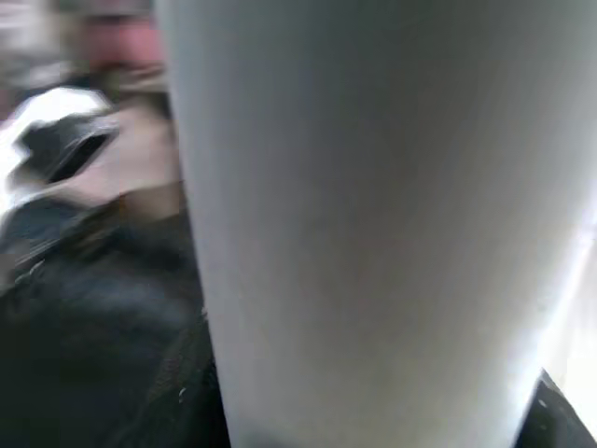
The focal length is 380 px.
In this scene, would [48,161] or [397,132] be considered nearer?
[397,132]

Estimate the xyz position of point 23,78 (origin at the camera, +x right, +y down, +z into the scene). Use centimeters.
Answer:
(-57.0, -29.1, 76.8)

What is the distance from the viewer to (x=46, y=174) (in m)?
0.185

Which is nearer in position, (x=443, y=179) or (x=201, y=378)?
(x=443, y=179)

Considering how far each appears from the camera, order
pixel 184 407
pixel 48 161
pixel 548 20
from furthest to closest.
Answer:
pixel 48 161 → pixel 184 407 → pixel 548 20

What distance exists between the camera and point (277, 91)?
0.044 meters

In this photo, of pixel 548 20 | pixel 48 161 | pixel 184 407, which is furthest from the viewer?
pixel 48 161

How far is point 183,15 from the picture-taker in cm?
4.6

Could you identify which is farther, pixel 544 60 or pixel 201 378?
pixel 201 378

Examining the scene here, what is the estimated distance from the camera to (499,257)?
0.163ft

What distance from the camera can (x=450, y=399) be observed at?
6.0 cm

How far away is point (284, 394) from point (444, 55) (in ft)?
0.178

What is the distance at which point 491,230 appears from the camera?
47mm

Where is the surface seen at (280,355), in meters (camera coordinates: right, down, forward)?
(-0.003, 0.021, 0.060)

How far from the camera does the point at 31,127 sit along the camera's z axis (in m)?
0.180

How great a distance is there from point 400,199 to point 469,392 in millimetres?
36

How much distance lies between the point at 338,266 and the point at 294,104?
0.84 inches

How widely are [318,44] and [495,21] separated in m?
0.018

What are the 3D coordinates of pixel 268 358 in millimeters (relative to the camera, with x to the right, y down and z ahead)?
(-5, 22, 61)

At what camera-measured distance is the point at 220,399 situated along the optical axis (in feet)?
0.217

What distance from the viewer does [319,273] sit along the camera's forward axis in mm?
51
